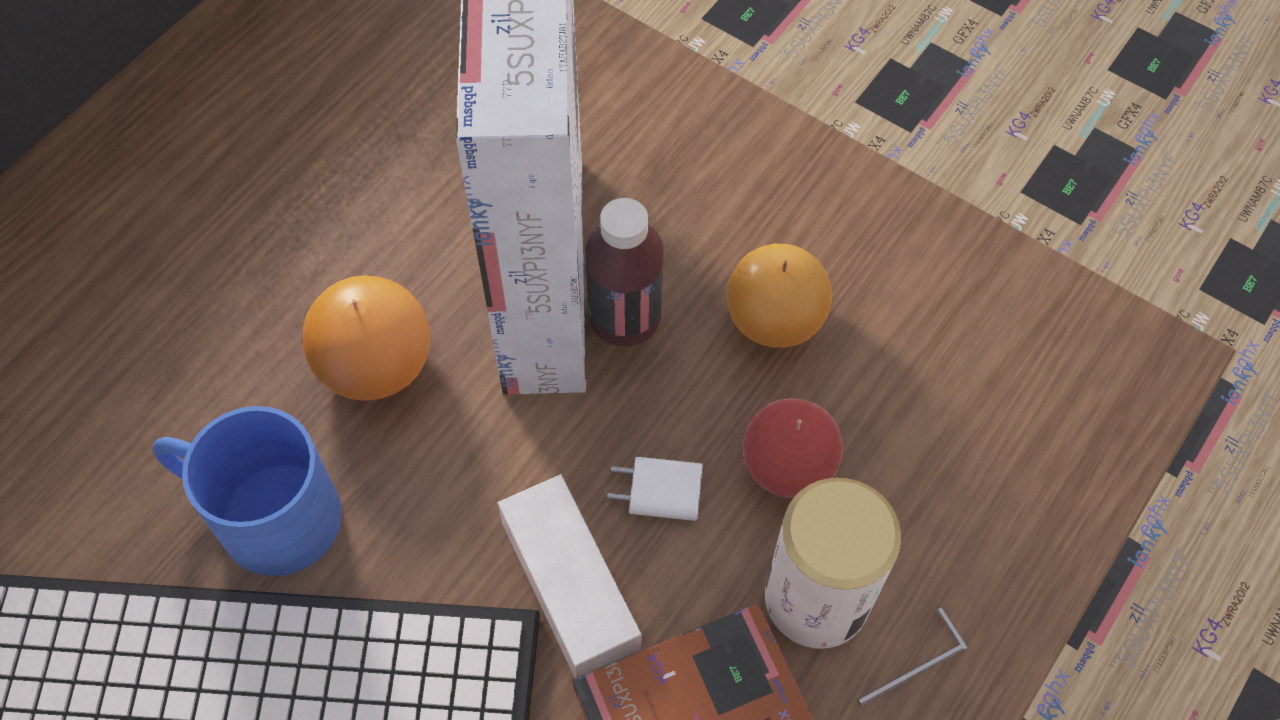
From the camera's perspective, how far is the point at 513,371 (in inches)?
35.53

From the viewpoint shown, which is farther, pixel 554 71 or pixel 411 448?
pixel 411 448

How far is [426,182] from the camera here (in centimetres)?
101.5

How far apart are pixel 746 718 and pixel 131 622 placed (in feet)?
1.250

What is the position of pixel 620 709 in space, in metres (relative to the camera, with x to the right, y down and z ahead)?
(-0.012, 0.207, 0.808)

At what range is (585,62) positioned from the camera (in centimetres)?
107.1

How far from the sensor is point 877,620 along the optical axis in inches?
33.81

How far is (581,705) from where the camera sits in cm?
82.0

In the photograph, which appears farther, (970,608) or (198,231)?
(198,231)

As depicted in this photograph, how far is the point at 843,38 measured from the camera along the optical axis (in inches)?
87.33

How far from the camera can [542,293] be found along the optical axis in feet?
2.677

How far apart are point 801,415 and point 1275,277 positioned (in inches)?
56.10

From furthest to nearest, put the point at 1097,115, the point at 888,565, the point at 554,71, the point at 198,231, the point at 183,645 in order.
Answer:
the point at 1097,115, the point at 198,231, the point at 183,645, the point at 888,565, the point at 554,71

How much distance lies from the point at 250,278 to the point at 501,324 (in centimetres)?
23.4

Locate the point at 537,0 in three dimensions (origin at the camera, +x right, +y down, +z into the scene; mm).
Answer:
(-54, -191, 724)

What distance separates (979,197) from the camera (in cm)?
207.1
